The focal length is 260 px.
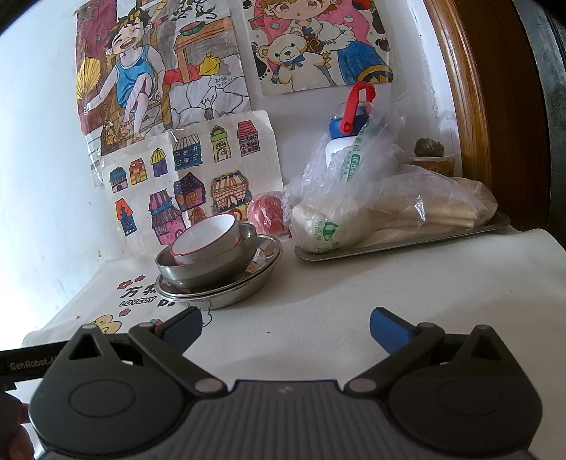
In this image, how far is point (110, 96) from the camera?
39.0 cm

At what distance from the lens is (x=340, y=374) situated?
16.2 centimetres

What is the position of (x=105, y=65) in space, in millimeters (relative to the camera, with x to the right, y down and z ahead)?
(-389, -386, 357)

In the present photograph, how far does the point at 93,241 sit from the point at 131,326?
0.383 metres

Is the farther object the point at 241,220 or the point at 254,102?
the point at 241,220

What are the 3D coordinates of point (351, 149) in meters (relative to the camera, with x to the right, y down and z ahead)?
(0.079, -0.116, 0.294)

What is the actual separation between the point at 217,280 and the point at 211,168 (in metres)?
0.281

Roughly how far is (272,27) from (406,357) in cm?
54.4

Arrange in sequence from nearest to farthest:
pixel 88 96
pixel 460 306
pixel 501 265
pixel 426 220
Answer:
pixel 460 306 < pixel 501 265 < pixel 426 220 < pixel 88 96

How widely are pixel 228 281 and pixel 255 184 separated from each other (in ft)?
0.848

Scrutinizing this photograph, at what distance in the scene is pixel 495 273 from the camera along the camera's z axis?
0.201 meters

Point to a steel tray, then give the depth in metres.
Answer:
(406, 240), 0.286 metres

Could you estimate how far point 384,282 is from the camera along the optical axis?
251 millimetres

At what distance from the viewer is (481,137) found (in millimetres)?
327

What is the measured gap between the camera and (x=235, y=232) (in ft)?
0.961

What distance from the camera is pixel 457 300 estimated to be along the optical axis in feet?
0.629

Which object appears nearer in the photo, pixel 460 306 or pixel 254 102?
pixel 460 306

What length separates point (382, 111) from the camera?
285mm

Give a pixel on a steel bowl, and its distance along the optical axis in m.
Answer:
(208, 265), 0.260 m
